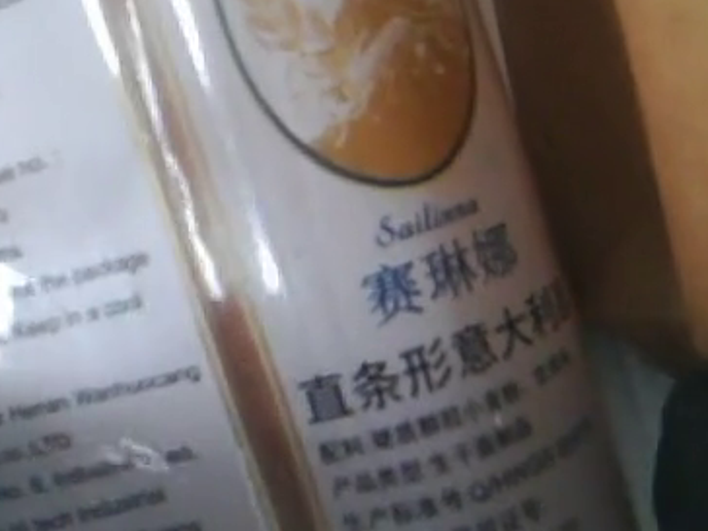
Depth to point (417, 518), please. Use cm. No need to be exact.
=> Roughly 11 centimeters
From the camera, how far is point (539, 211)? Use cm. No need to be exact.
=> Roughly 12 centimeters
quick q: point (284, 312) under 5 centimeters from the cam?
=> Nope
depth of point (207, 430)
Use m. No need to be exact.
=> Roughly 0.11 meters
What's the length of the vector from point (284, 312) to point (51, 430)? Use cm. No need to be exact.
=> Roughly 3 centimeters
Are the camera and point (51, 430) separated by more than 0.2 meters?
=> Nope
